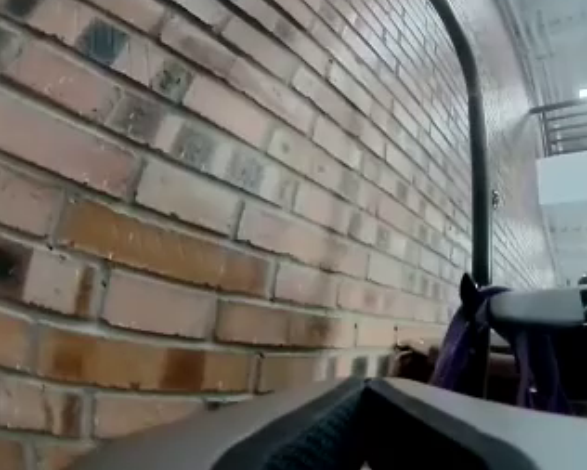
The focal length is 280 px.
Operator: Depth ordering question: the spot at pixel x=571, y=229 in front of the spot at pixel x=368, y=316 relative to the camera? Write 1 for yes and 0 for no.
Robot: 0
Operator: Relative to the camera, is the spot at pixel x=530, y=231 farther off than the spot at pixel x=571, y=10? Write 1 for yes and 0 for no.
Robot: 0
Operator: Is the spot at pixel x=366, y=171 more in the foreground than the spot at pixel x=515, y=90? Write 1 for yes and 0 for no.
Robot: 1
